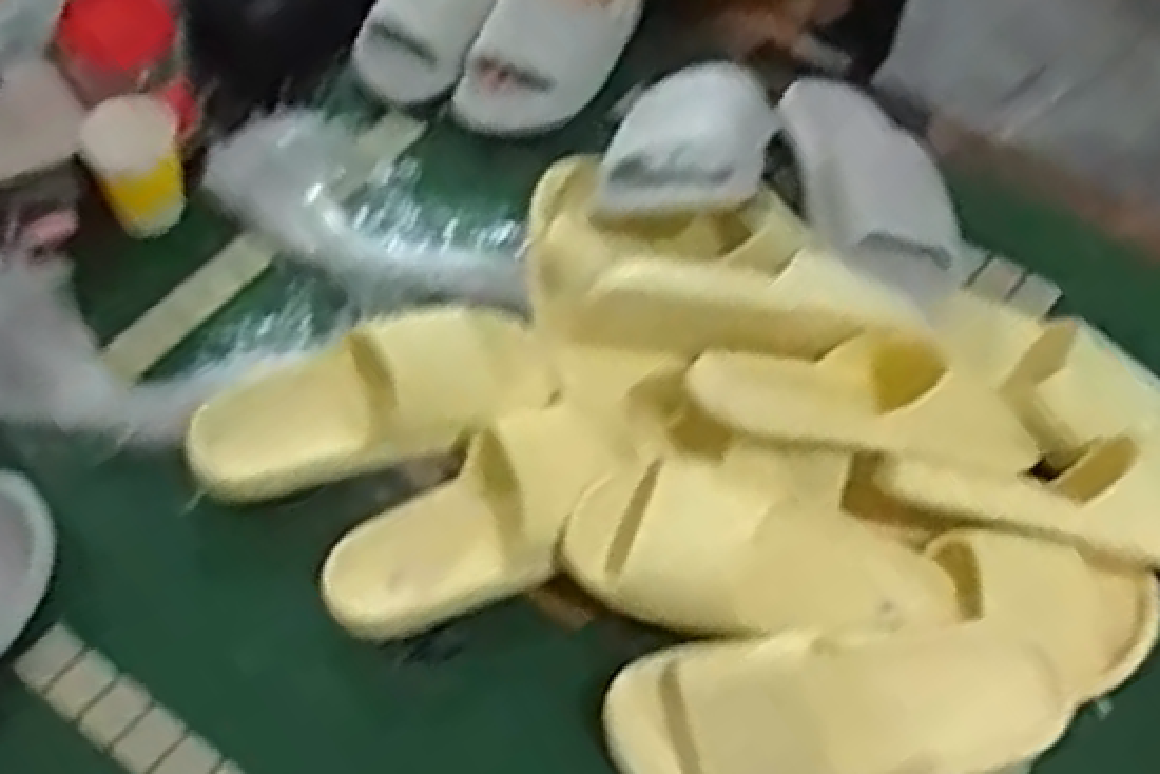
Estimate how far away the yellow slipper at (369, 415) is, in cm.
91.0
